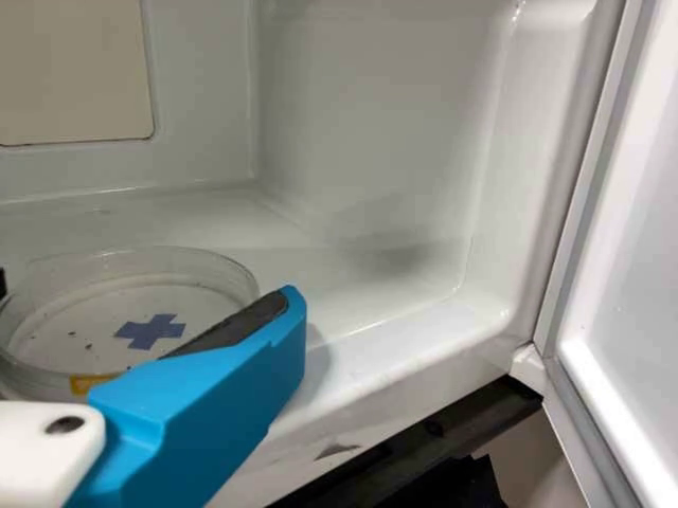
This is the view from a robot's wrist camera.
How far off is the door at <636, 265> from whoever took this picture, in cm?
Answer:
17.5 centimeters
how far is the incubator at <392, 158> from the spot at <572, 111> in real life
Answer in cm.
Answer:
10.9 centimeters
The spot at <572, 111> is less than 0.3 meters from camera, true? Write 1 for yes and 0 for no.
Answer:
1
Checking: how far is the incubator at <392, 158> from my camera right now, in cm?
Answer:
28.1 centimeters
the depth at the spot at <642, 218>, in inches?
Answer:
6.8 inches
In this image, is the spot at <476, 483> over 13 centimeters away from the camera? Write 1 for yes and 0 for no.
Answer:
1
